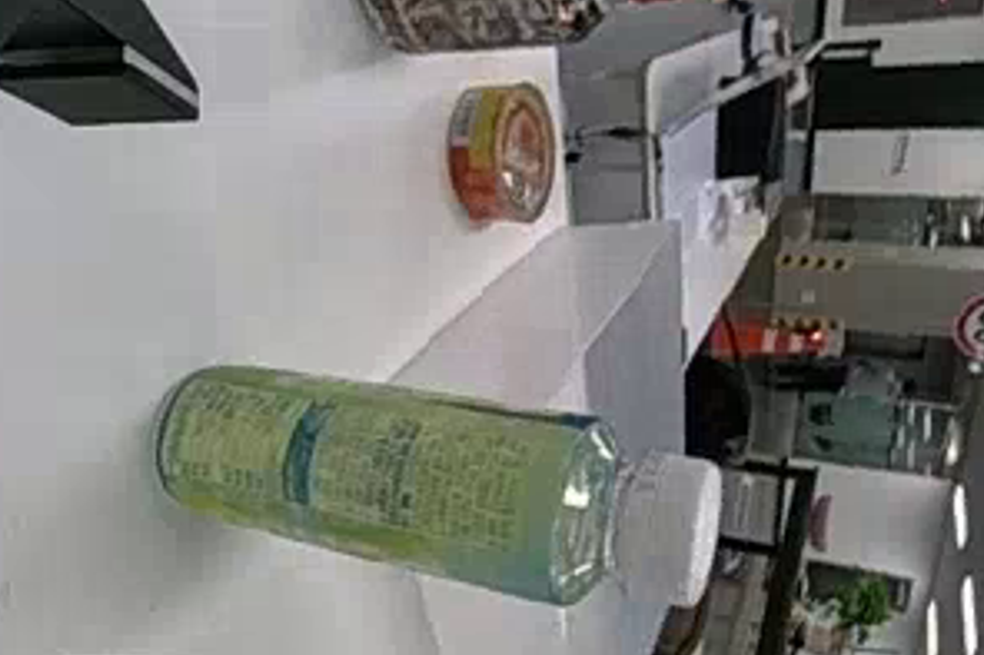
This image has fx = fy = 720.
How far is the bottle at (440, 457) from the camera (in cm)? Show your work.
True size: about 5.1 cm
Edge pixels: (423, 570), (450, 396)
Size in the image = sqrt((450 - 423)^2 + (570 - 396)^2) = 176 px
Distance = focal length * true size / size in the image = 720 * 5.1 / 176 = 20.9 cm
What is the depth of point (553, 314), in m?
0.396
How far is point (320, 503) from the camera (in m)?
0.211
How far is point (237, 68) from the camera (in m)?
0.252
